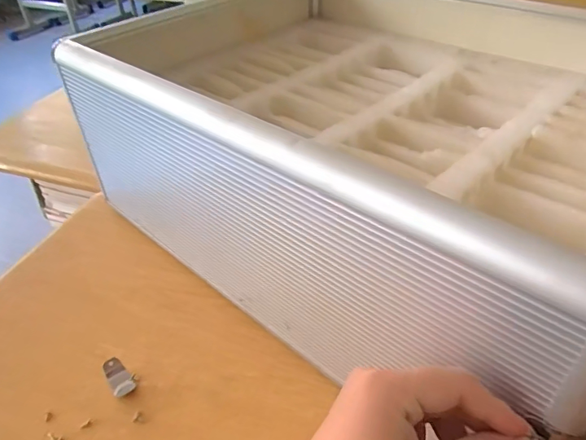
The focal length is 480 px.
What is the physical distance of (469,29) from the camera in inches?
25.40

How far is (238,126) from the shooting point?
0.976ft

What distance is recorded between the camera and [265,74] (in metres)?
0.518

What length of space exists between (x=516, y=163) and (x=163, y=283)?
333 mm

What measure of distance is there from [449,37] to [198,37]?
13.36 inches

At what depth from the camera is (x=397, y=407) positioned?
0.214m

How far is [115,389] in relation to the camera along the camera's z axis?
0.376 metres

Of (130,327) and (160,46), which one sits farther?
(160,46)

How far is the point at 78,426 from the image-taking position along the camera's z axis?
359 millimetres

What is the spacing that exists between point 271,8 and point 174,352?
0.448 m

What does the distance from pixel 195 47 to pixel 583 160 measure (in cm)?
42.0

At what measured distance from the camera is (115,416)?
1.187 ft

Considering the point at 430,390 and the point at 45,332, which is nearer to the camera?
the point at 430,390

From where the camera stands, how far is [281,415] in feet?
1.177

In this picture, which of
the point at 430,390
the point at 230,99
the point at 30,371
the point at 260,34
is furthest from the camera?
the point at 260,34

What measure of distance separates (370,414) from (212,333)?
22.6 cm

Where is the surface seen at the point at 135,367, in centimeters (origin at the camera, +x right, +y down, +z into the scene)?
(-13.1, 12.2, 39.5)

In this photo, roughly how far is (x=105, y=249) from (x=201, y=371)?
0.200 metres

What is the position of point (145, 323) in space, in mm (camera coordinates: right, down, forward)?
(-133, 92, 428)

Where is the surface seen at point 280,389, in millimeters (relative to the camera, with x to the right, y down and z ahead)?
(-10, 134, 375)

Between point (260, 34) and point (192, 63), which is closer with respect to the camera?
point (192, 63)

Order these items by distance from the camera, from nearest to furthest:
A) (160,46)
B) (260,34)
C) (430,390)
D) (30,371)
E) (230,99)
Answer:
(430,390)
(30,371)
(230,99)
(160,46)
(260,34)

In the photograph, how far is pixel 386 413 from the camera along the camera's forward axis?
0.214 meters
